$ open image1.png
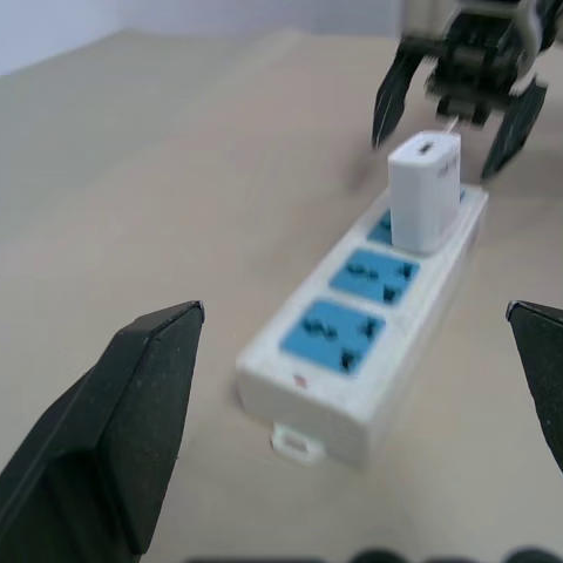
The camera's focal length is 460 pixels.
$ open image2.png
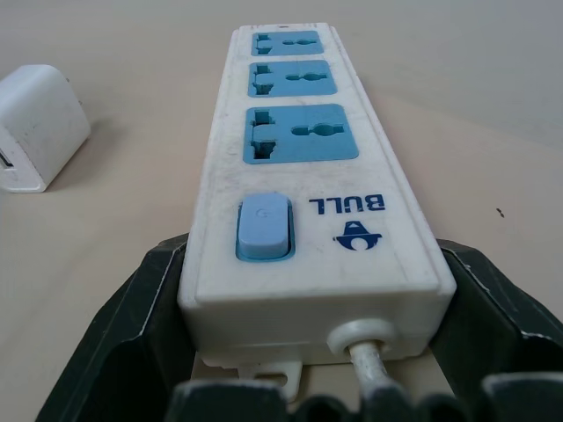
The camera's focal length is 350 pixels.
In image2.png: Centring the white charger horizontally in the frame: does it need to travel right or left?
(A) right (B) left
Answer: A
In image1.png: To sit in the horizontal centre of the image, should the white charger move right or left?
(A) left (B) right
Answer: A
